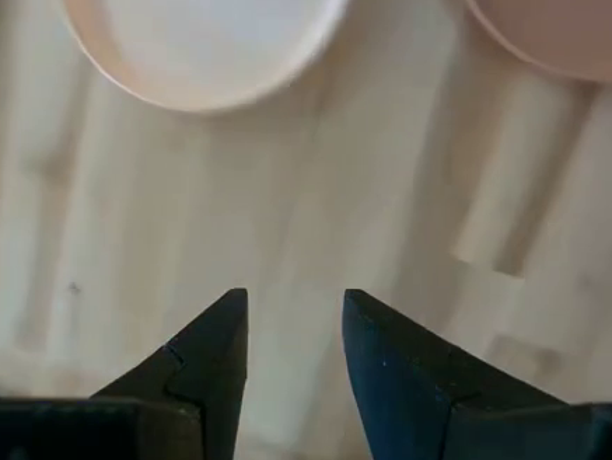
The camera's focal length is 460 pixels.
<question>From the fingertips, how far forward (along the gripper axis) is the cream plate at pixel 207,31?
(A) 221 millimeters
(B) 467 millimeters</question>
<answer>(A)</answer>
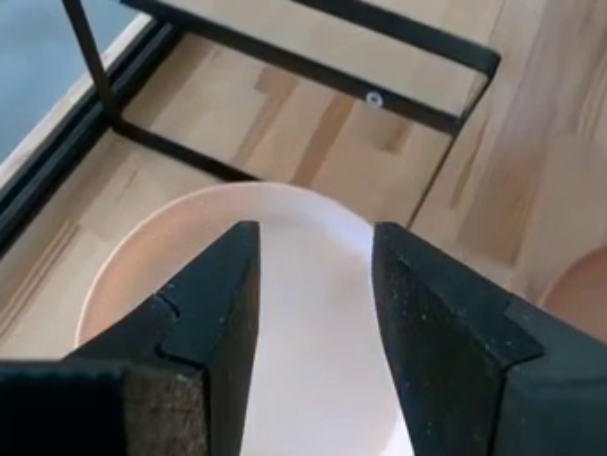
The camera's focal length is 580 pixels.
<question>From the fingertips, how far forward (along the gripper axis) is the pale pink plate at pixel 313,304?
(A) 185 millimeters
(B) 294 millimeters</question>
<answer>(A)</answer>
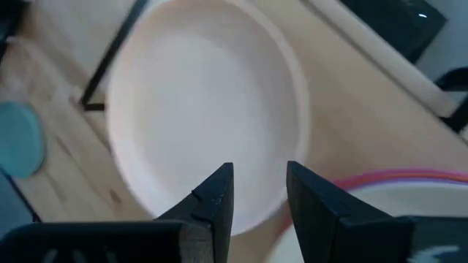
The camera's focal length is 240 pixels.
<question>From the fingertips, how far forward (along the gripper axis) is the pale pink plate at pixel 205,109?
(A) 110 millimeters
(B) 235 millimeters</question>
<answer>(A)</answer>
